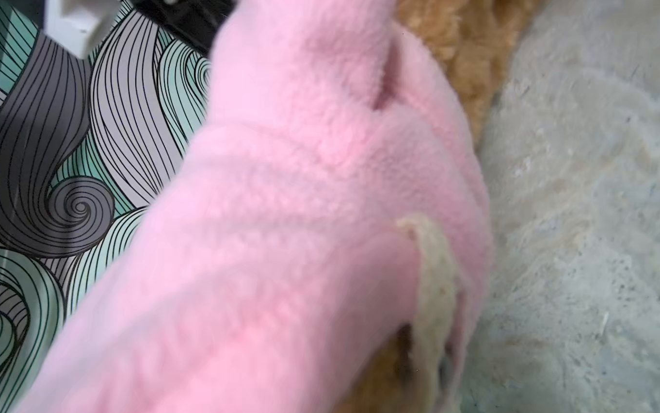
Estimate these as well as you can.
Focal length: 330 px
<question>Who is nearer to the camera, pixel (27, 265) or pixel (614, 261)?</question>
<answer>Pixel (614, 261).</answer>
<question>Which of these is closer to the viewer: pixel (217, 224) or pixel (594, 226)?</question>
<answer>Pixel (217, 224).</answer>
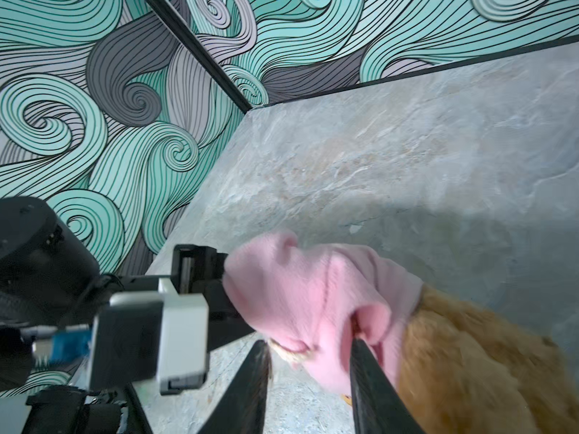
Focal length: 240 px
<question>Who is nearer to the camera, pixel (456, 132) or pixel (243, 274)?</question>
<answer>Pixel (243, 274).</answer>
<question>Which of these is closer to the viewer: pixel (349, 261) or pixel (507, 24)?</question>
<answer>Pixel (349, 261).</answer>
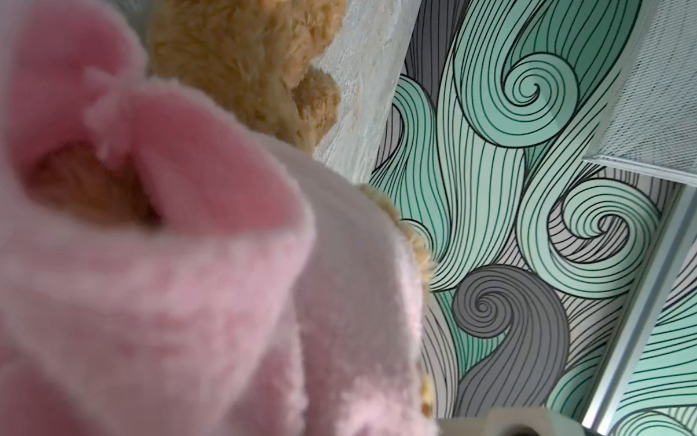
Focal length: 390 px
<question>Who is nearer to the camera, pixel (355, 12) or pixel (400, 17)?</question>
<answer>Pixel (355, 12).</answer>
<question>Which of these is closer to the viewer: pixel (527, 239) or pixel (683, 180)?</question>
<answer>Pixel (683, 180).</answer>
